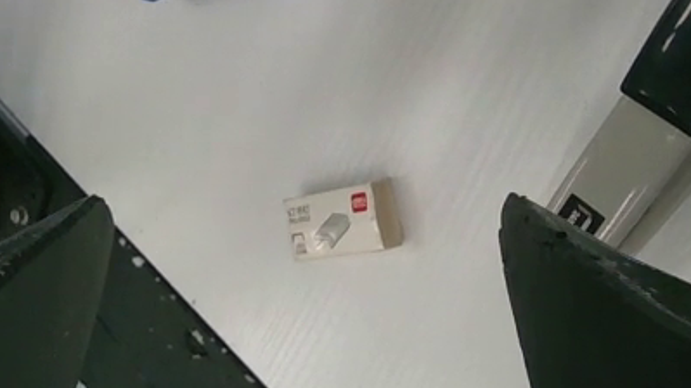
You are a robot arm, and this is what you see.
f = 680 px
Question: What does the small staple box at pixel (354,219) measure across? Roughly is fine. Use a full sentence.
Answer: The real-world width of the small staple box at pixel (354,219) is close to 0.03 meters.

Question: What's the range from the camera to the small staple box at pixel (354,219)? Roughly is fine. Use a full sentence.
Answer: Looking through the camera, the small staple box at pixel (354,219) is about 0.30 meters away.

